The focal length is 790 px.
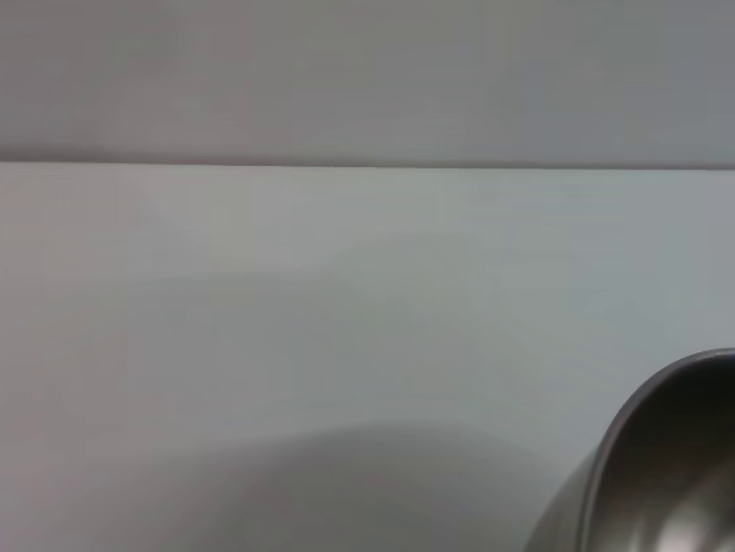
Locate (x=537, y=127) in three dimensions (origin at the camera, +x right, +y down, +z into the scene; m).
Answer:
(0.101, -0.088, 0.470)

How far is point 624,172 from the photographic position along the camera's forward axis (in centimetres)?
50.5

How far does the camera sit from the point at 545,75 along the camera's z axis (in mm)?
436

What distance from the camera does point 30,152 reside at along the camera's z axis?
0.41 meters

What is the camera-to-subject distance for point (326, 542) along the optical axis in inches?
12.49

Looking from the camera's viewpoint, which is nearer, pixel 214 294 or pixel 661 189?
pixel 214 294

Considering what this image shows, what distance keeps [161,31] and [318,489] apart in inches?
8.57

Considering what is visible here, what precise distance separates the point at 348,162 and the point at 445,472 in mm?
197

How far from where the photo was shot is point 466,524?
0.34 metres

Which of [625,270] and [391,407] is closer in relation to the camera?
[391,407]

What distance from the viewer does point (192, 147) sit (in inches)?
16.84

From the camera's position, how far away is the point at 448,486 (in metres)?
0.34

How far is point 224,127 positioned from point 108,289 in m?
0.11

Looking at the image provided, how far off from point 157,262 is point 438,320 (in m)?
0.14

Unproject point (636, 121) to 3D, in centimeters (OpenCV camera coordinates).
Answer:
(16.2, -9.3, 48.1)

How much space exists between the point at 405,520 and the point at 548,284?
16.4cm

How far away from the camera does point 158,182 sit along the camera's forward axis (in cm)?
41.3

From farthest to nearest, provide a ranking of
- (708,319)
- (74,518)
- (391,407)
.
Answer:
1. (708,319)
2. (391,407)
3. (74,518)

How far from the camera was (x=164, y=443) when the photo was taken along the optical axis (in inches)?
12.92

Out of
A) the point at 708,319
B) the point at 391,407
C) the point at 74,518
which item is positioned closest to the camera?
the point at 74,518

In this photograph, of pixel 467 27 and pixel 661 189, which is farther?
pixel 661 189

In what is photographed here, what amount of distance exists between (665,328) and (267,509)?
23.9 cm

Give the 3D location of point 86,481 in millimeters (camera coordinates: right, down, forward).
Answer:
(-111, 81, 311)
